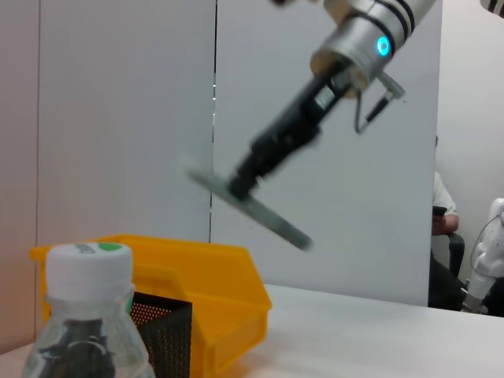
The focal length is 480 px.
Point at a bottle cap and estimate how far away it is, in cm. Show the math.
Location: (87, 272)
Opposite edges: (46, 272), (131, 272)
Size in the image = 131 - 46 = 85 px
Actual size ≈ 3.1 cm
Distance = focal length * actual size / size in the image = 480 * 3.1 / 85 = 17.5 cm
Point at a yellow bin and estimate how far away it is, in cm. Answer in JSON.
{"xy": [216, 277], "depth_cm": 55.6}
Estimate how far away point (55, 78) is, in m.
0.598
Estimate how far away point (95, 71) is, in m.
0.658
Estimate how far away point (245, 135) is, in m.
0.915
